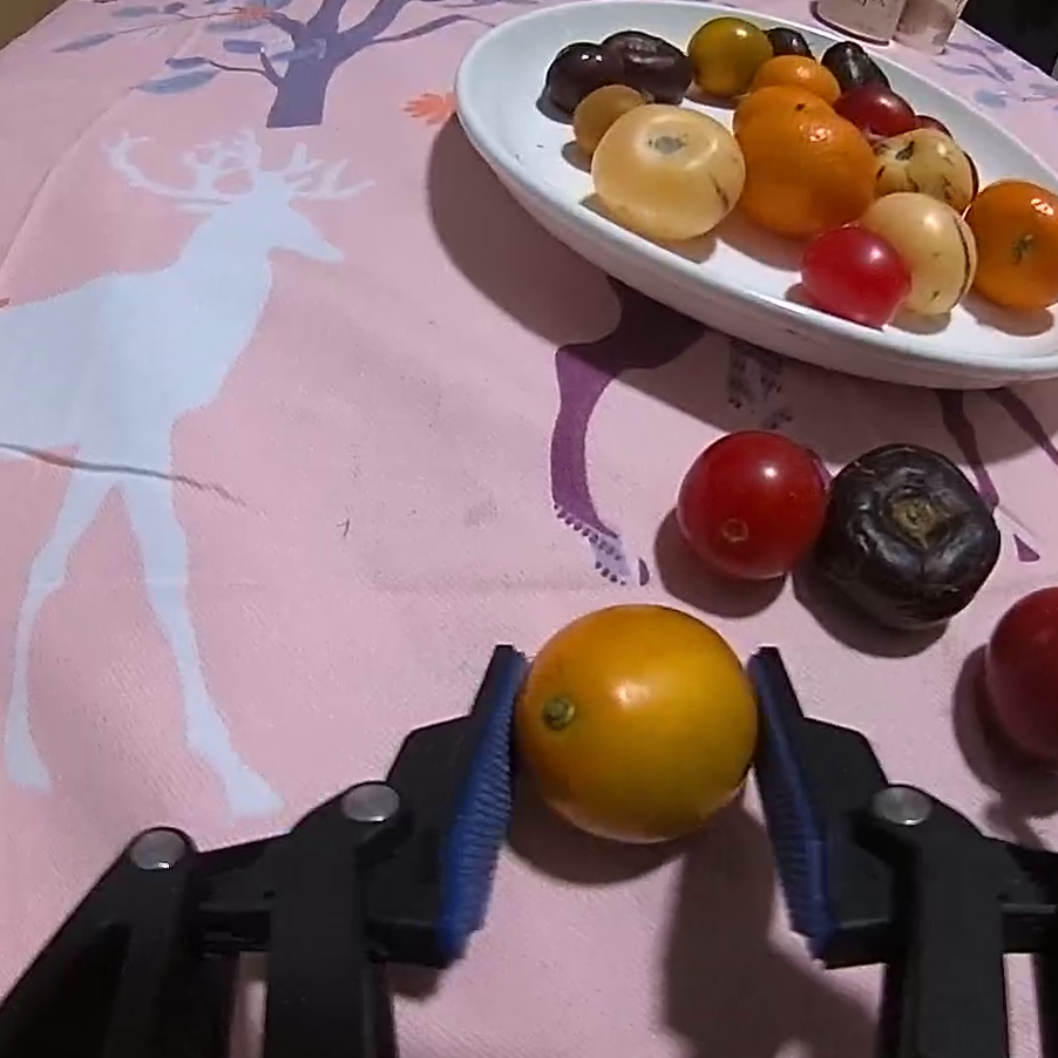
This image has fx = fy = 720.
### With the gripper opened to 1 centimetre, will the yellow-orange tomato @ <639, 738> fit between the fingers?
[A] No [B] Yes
A

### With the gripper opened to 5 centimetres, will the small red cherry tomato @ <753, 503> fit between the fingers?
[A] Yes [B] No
A

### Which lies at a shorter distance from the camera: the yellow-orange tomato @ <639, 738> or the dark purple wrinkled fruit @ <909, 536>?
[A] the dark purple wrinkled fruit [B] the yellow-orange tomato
B

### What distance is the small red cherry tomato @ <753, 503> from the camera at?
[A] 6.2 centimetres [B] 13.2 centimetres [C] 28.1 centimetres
B

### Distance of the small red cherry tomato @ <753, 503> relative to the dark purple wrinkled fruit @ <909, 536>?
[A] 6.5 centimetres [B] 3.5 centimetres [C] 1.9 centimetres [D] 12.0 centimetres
B

